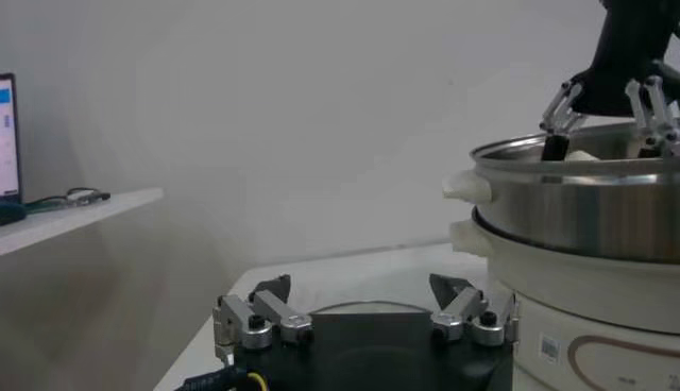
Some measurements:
Pixel (16, 264) lies at roughly 31 inches from the camera.
Relative to the camera, pixel (166, 120) is deeper than pixel (490, 236) by 15 inches.
Measured in 3D, the distance from pixel (16, 264) to pixel (166, 120) is 20 inches.
In this image, the depth of pixel (392, 73) is roughly 27 inches.
Depth-wise, of pixel (547, 46) and pixel (352, 299), the nearer is pixel (352, 299).
The camera's distance to pixel (133, 333) comes out to 32 inches.
distance from pixel (352, 299) to pixel (547, 46) is roughly 23 inches
